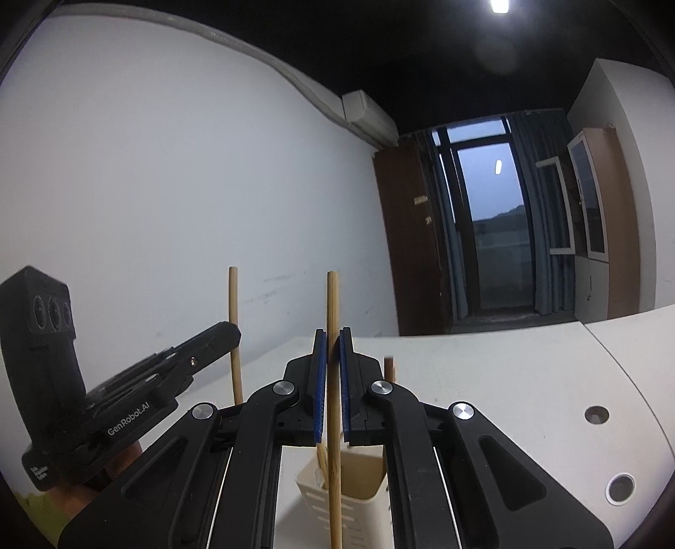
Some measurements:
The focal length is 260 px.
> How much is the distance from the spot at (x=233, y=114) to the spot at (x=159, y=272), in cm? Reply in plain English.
Going straight from the spot at (x=233, y=114) to the spot at (x=159, y=272) covers 77.5 centimetres.
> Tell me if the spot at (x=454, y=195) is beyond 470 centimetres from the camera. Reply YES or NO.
NO
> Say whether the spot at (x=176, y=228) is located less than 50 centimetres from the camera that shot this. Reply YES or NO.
NO
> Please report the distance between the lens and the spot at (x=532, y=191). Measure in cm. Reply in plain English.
The spot at (x=532, y=191) sits 207.6 centimetres from the camera.
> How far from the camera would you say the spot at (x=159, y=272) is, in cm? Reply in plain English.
The camera is separated from the spot at (x=159, y=272) by 67.1 centimetres.
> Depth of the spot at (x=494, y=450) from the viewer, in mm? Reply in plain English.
The z-distance from the camera to the spot at (x=494, y=450) is 49 millimetres.
